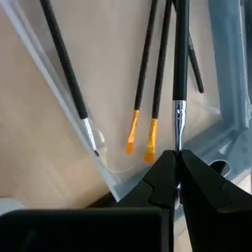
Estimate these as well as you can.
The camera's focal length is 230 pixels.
**Which is closer to where the photo was taken from, the spot at (113,116) or the metal ferrule at (178,122)?
(A) the metal ferrule at (178,122)
(B) the spot at (113,116)**
(A) the metal ferrule at (178,122)

**For the spot at (113,74) and the spot at (130,171), which is farther from the camera?
(A) the spot at (130,171)
(B) the spot at (113,74)**
(A) the spot at (130,171)

**Range to the spot at (55,205)?
(A) 21 cm
(B) 7 cm
(C) 12 cm
(D) 4 cm**
(A) 21 cm

**Find the depth of the spot at (34,113).
(A) 17 cm
(B) 24 cm**
(A) 17 cm

